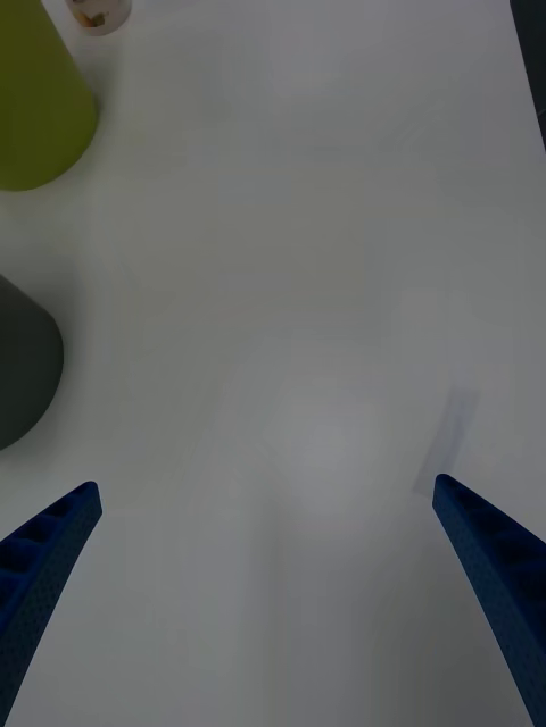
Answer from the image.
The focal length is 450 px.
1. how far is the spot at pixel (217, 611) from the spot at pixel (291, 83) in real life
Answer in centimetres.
50.2 centimetres
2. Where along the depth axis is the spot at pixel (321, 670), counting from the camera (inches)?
11.6 inches
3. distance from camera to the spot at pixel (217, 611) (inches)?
12.7 inches
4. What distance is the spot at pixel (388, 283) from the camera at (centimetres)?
37.9 centimetres
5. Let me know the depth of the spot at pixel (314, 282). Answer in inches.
15.5 inches
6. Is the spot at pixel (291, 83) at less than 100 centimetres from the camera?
yes
